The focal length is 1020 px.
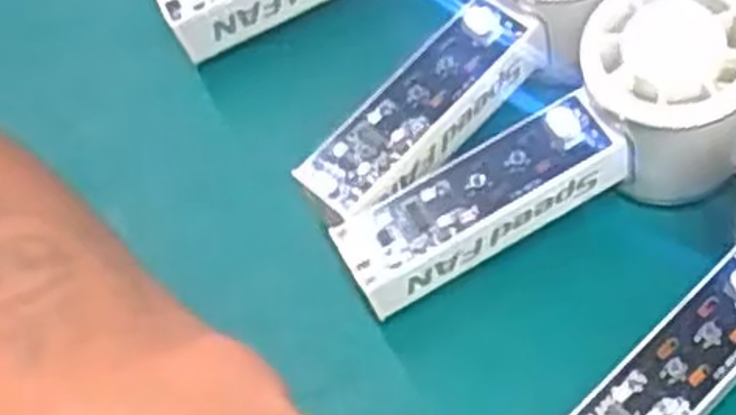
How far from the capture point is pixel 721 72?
0.31 metres

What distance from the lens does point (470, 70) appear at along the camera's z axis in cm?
34.3

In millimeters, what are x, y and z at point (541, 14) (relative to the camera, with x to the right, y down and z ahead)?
(59, -66, 347)

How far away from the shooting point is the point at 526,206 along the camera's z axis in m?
0.32

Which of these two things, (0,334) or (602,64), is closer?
(0,334)

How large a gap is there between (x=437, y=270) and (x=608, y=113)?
0.242 feet

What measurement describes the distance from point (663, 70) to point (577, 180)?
43mm

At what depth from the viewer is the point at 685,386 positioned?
0.921ft

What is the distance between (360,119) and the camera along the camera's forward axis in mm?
342

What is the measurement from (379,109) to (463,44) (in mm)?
38

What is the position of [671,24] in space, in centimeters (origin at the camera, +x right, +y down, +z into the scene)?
(9.6, -5.8, 31.7)

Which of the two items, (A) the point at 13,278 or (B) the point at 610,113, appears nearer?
(A) the point at 13,278

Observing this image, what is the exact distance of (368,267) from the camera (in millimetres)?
320

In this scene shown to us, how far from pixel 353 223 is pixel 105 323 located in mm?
146

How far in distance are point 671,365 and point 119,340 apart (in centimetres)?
16.6

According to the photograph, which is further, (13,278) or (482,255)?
(482,255)

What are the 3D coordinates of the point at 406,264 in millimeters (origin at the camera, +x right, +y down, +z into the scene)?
(12, 18, 318)

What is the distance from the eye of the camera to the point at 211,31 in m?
0.39

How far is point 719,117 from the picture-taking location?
0.999 ft

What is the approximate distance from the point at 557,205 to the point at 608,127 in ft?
0.10

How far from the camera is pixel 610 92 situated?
0.32 metres
